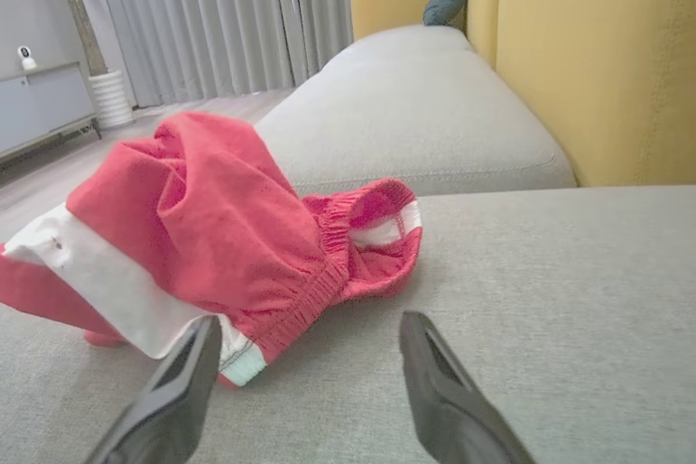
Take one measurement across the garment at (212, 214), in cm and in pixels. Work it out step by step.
Physical span ≈ 13.4 cm
Endpoints: (159, 356), (247, 123)
Span in the image = √((247 - 159)² + (356 - 123)²) = 249 px
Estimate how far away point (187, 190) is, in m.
0.20
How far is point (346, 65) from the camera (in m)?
1.44
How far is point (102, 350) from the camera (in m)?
0.27
